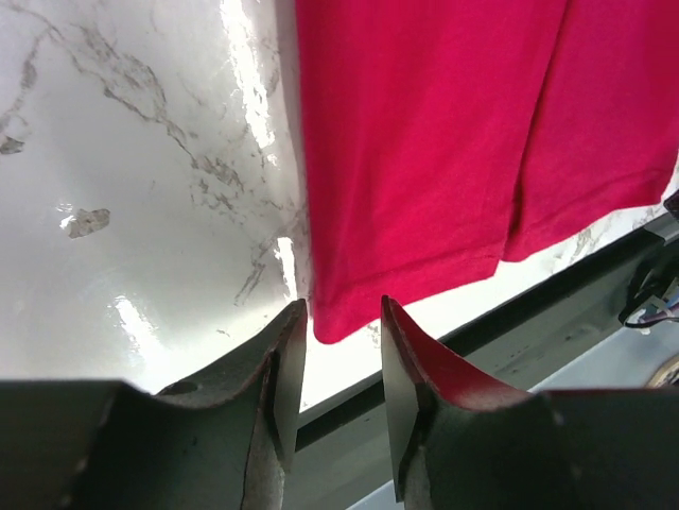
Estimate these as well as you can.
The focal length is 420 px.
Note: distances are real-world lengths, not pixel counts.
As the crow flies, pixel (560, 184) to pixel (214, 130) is 16 centimeters.
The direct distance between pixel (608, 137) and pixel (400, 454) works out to 19 centimeters.
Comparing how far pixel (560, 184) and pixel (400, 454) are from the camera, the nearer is pixel (400, 454).
